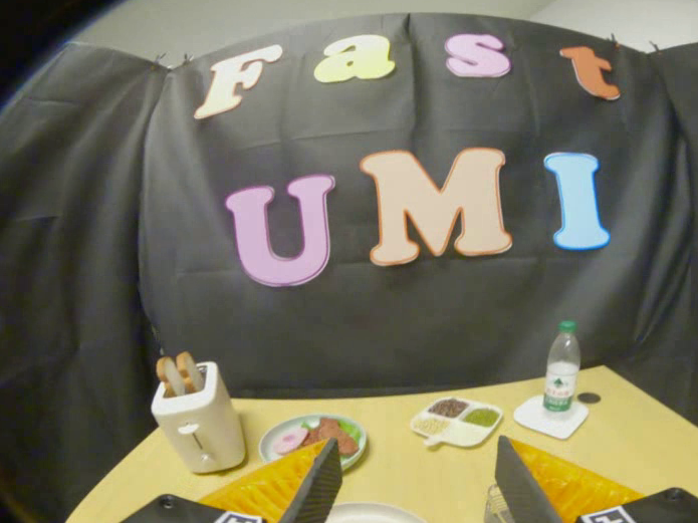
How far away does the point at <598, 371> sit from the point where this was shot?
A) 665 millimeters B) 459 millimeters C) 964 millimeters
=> A)
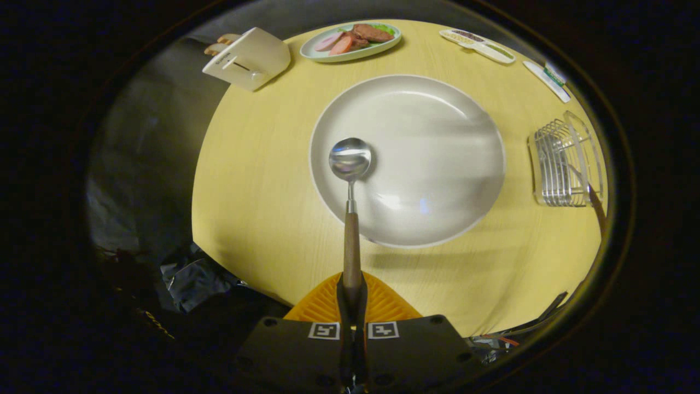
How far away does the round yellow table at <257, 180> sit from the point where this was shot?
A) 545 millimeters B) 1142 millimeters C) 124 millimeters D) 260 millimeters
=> D)
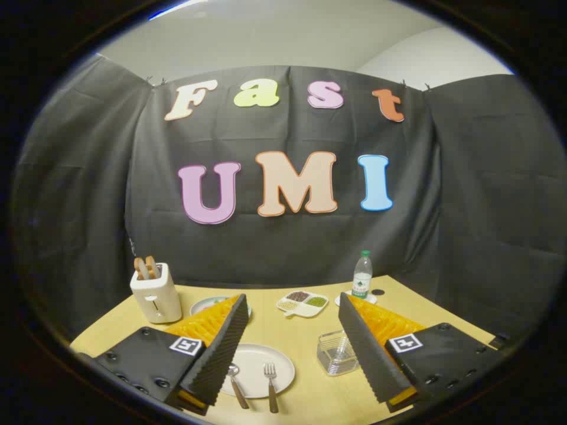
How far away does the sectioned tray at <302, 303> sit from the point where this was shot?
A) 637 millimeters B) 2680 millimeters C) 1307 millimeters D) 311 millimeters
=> A)
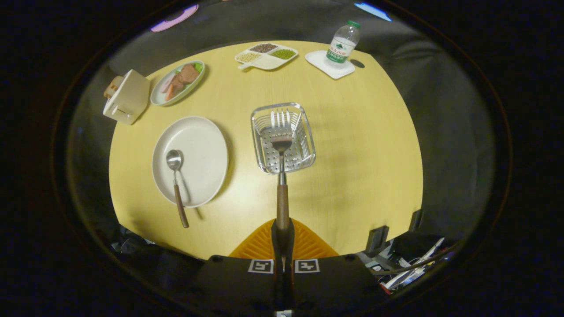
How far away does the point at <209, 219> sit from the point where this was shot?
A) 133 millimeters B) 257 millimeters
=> B)
